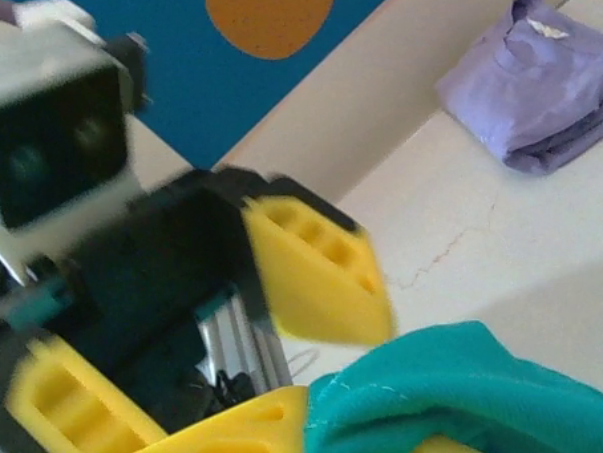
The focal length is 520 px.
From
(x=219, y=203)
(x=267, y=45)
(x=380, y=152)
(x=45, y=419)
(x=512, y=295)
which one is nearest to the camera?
(x=45, y=419)

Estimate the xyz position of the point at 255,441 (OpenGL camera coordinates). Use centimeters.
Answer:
(-0.6, -2.9, -7.1)

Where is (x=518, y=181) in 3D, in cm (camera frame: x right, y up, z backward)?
(20.7, 4.3, -49.5)

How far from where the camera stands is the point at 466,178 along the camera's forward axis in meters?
0.546

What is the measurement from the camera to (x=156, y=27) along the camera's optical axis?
1.935 feet

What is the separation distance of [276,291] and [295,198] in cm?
3.4

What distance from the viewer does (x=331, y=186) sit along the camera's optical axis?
2.431 ft

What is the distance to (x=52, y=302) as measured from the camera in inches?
6.26

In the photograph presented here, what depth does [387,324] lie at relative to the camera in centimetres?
15.7

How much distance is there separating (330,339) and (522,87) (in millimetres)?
422

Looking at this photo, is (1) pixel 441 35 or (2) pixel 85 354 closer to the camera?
(2) pixel 85 354

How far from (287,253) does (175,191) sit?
4.6 centimetres

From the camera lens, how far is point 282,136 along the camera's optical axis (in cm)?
69.0

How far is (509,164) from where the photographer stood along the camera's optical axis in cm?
46.9

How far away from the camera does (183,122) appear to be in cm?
64.8

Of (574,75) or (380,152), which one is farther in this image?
(380,152)

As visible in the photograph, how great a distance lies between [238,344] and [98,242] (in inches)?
19.42

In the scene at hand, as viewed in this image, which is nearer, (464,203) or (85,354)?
(85,354)

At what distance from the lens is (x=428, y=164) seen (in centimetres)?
60.4

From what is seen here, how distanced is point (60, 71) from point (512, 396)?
4.78 inches

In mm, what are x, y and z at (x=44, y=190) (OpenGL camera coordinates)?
(-71, 10, -144)

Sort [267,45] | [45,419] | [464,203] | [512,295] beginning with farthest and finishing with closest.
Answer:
[267,45], [464,203], [512,295], [45,419]
